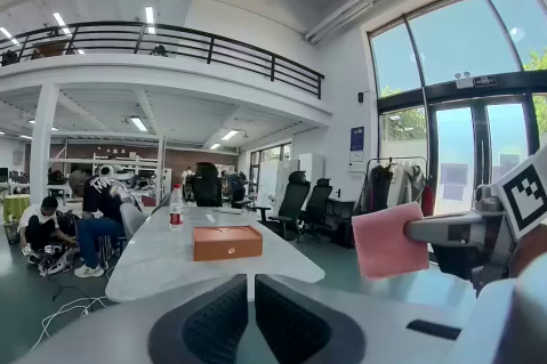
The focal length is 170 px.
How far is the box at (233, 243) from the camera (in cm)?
58.1
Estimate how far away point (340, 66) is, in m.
3.052
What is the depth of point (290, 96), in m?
3.026
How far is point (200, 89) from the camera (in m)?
2.452
